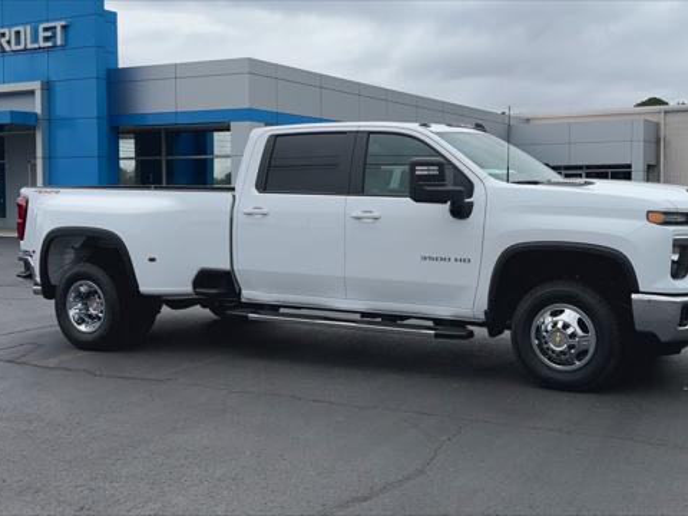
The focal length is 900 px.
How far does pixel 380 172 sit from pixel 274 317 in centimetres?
158

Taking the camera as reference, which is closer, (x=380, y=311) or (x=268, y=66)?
(x=380, y=311)

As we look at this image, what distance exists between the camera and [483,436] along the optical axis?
587 cm

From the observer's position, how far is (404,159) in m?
7.61

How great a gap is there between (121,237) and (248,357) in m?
1.66

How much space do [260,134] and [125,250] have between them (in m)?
1.70

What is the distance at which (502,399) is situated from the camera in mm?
6823

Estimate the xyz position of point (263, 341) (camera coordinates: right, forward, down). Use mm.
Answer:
(-839, 9433, 870)

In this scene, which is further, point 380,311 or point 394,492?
point 380,311

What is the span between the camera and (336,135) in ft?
26.2

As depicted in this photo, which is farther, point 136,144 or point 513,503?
point 136,144

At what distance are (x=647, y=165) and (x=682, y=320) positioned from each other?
121 ft

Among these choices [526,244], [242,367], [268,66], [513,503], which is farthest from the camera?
[268,66]

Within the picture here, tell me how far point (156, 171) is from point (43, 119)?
378 centimetres

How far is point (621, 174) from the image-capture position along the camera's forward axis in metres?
41.1

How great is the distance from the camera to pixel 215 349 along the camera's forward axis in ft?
29.8

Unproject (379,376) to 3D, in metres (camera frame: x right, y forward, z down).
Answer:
(0.30, 7.72, 1.01)

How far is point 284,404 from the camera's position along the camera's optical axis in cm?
679

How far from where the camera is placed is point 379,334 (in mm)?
9727

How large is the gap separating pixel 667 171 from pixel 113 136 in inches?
1042

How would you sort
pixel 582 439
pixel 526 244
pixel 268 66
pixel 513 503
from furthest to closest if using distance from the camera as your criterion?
pixel 268 66, pixel 526 244, pixel 582 439, pixel 513 503

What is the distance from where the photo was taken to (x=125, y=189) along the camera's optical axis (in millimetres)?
8829

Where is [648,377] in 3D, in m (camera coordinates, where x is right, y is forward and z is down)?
(2.53, 7.44, 1.00)
